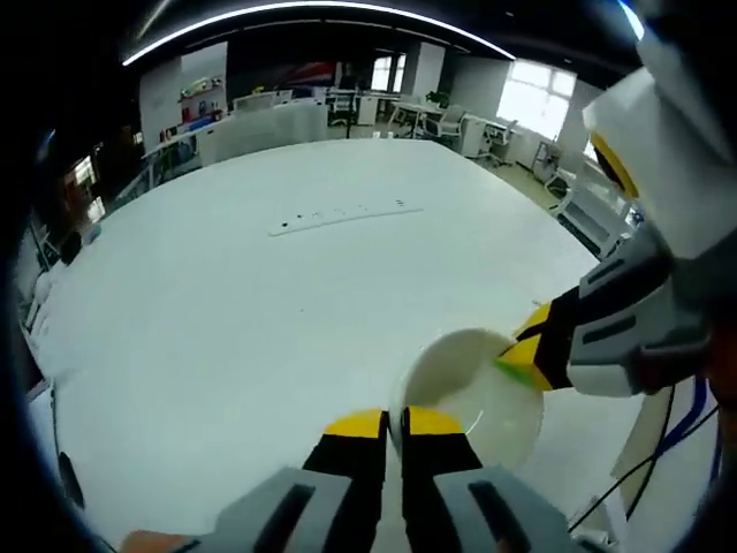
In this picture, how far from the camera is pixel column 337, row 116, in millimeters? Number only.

3968

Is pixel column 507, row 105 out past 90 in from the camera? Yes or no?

Yes

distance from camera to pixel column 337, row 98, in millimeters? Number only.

3671

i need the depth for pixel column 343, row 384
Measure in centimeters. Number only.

23.0

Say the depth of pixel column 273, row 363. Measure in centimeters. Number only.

23.2

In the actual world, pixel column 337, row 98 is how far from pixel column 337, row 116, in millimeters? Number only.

439

